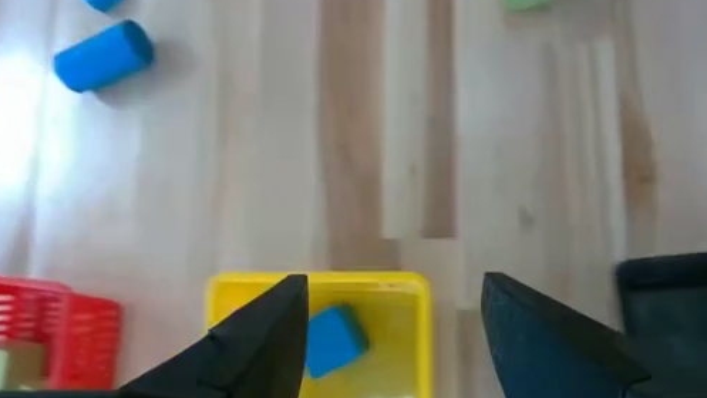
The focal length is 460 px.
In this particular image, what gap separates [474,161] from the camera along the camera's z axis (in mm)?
270

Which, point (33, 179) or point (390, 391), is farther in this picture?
point (33, 179)

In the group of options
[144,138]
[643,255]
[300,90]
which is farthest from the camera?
[144,138]

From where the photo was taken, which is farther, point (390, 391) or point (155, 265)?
point (155, 265)

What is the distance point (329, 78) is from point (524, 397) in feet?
0.826

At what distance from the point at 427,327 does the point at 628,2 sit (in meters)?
0.216

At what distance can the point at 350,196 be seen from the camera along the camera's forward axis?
0.286 metres

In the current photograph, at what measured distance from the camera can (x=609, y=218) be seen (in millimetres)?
246

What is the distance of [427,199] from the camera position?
0.897ft

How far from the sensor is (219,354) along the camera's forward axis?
66 mm

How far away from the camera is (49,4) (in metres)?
0.378

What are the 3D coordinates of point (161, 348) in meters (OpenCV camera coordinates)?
(-0.128, 0.100, 0.303)

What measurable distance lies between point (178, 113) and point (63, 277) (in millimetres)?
147

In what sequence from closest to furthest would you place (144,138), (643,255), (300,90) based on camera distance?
(643,255) < (300,90) < (144,138)

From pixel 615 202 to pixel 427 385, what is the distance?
14.2cm

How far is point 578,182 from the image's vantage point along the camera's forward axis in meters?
0.253

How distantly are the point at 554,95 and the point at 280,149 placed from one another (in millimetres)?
169

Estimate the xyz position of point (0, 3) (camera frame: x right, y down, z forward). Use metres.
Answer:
(-0.296, -0.164, 0.392)

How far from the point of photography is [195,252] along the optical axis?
1.010 ft

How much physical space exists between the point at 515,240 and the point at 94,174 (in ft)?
0.973

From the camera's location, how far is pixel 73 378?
0.889 feet

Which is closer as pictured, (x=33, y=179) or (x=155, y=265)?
(x=155, y=265)

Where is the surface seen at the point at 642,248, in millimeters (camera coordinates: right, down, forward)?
(153, 26, 239)
